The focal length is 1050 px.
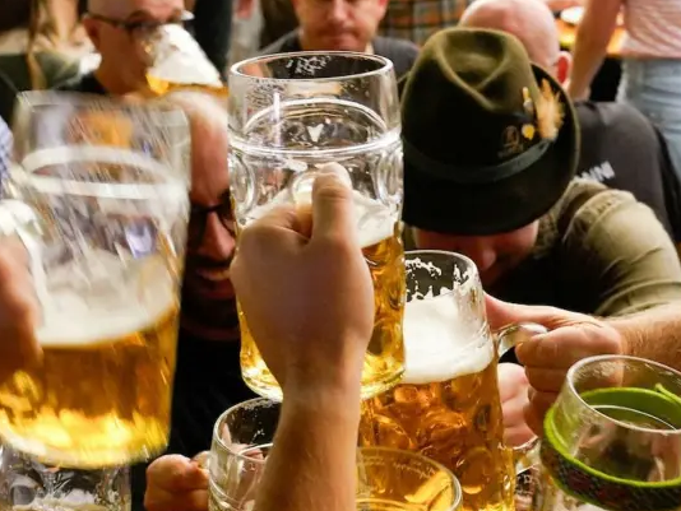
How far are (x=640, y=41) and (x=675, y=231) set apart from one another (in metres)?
0.92

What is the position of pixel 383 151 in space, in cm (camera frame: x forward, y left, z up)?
(75, -3, 7)

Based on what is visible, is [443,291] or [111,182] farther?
[443,291]

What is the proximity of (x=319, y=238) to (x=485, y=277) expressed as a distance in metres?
1.17

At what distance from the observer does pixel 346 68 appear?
0.79 metres

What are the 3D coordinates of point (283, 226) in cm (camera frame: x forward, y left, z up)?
(62, 3, 2)

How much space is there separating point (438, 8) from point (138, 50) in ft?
3.33

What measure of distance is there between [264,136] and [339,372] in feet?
0.74

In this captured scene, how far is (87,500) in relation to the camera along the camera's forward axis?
37.1 inches

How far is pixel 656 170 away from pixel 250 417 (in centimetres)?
148

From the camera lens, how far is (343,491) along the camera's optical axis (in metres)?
0.58

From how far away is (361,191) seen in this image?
2.46 feet

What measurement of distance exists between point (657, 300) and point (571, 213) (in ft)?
0.73

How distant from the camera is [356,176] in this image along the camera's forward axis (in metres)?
0.75

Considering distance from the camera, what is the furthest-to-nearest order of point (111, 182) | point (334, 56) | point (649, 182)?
1. point (649, 182)
2. point (334, 56)
3. point (111, 182)

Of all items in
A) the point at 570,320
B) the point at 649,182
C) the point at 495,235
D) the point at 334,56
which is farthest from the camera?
the point at 649,182

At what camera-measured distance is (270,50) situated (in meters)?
2.98

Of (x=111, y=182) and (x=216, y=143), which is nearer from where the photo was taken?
(x=111, y=182)

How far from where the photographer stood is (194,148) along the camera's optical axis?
1599 millimetres

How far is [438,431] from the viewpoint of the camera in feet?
2.63

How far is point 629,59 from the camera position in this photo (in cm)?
302

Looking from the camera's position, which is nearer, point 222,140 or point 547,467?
point 547,467

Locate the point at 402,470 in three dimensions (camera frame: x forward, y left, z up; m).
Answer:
(0.75, -0.04, -0.16)
